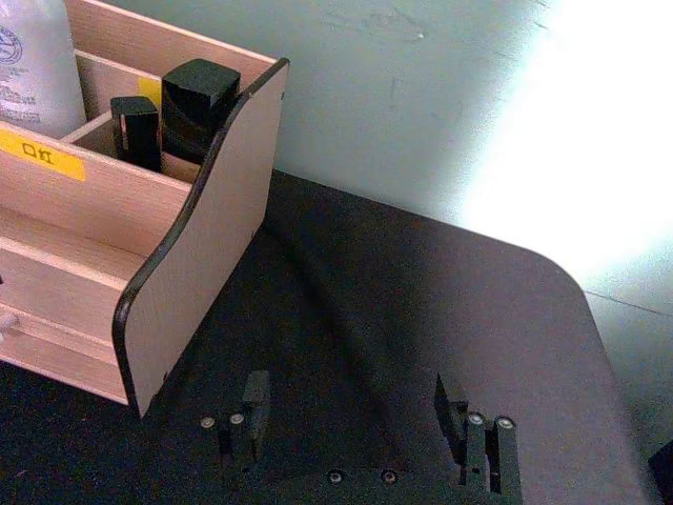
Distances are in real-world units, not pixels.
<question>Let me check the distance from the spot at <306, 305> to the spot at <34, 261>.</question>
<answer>The direct distance between the spot at <306, 305> and the spot at <34, 261> works out to 6.7in.</answer>
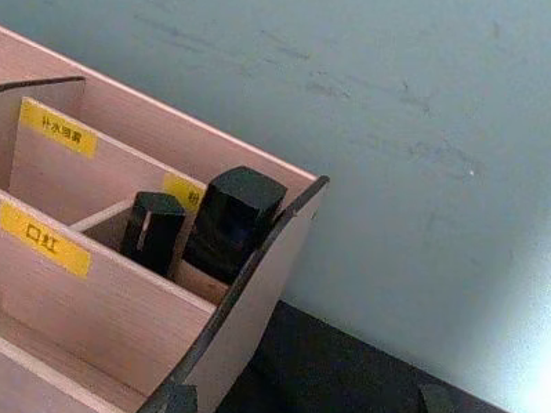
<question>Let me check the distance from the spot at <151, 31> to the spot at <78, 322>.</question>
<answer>The direct distance between the spot at <151, 31> and the spot at <78, 322> works out to 9.9in.</answer>
